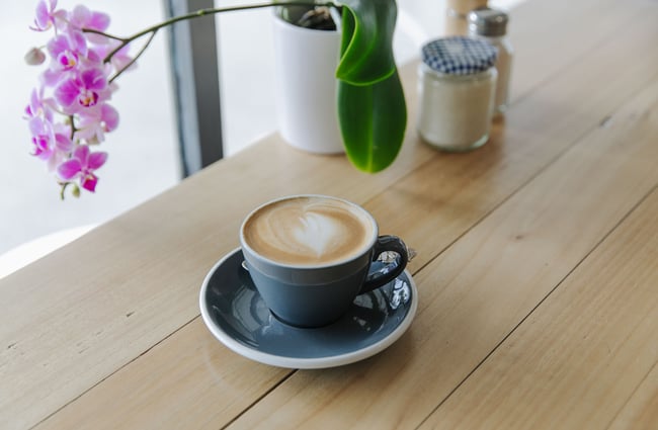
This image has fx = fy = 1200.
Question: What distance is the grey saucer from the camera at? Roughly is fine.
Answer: 88 centimeters.

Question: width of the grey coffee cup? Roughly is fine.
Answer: 9 centimeters.

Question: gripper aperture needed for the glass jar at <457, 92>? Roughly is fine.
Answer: 7 centimeters.

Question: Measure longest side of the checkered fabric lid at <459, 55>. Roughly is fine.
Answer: 7 centimeters.

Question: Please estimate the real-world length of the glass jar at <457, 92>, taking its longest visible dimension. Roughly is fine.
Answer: 11 centimeters.

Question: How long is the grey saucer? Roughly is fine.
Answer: 15 centimeters.

